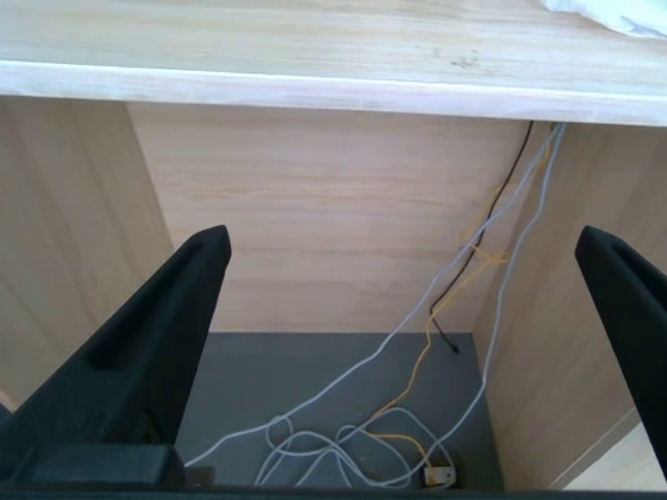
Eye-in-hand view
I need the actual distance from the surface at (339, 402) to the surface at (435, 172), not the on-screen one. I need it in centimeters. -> 58.9 cm
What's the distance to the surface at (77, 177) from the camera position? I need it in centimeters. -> 67.5 cm
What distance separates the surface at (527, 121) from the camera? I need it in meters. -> 0.797 m
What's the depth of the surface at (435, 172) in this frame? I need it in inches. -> 34.8 in
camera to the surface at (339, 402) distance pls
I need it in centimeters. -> 111.6 cm
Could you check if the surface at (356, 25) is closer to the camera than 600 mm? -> Yep
